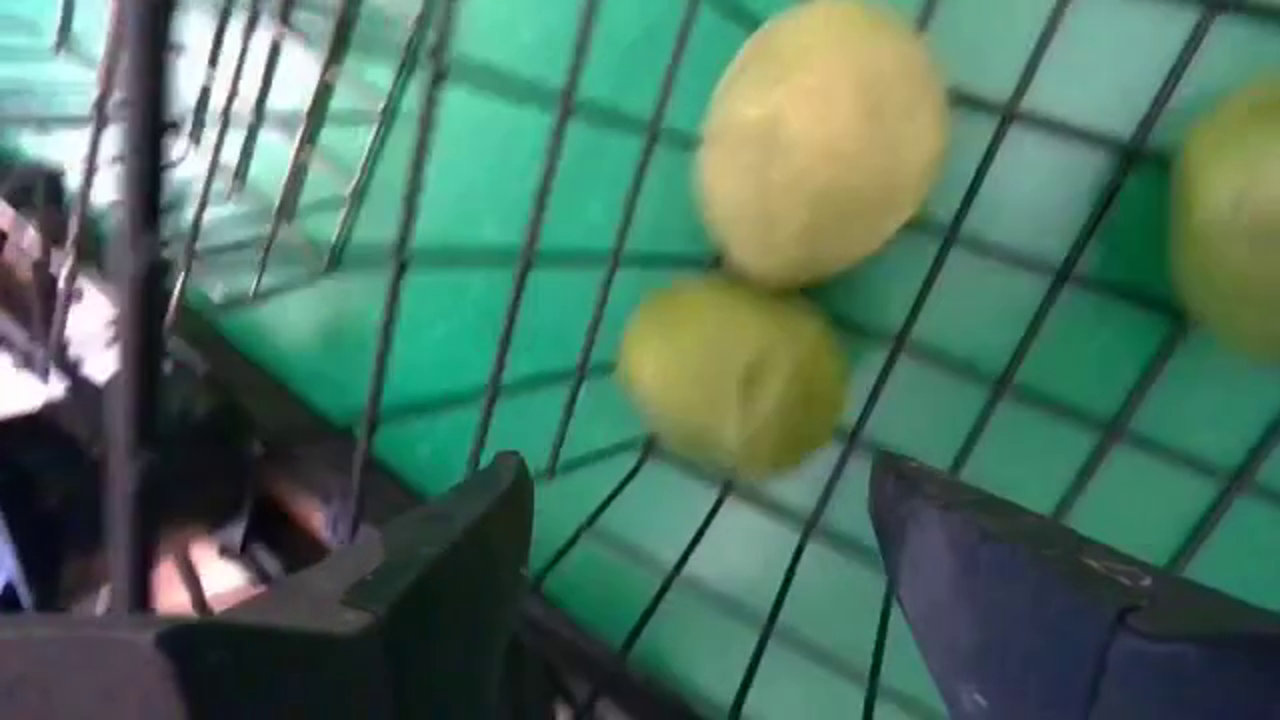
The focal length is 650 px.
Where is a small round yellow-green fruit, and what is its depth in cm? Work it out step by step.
Pixel: (1225, 251)
Opposite edges: (1225, 103), (1225, 343)
Apparent size = 343 − 103 = 240 px
Physical size ≈ 4.4 cm
Distance from the camera = focal length × physical size ÷ apparent size = 650 × 4.4 ÷ 240 = 11.9 cm
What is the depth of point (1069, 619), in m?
0.063
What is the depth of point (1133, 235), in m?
0.143
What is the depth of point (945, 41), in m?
0.147
